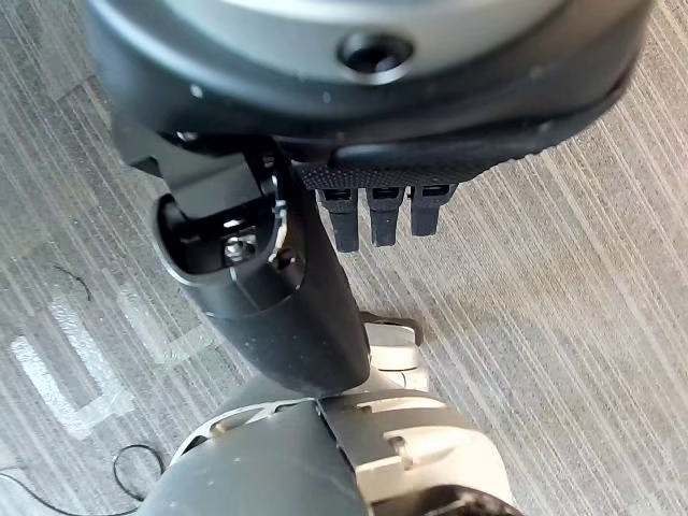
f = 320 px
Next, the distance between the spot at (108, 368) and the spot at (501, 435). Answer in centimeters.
72.5
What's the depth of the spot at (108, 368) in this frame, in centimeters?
59.9
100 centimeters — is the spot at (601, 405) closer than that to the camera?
Yes
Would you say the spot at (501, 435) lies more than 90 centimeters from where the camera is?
No
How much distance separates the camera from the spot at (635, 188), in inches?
21.7
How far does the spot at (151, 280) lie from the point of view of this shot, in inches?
23.2
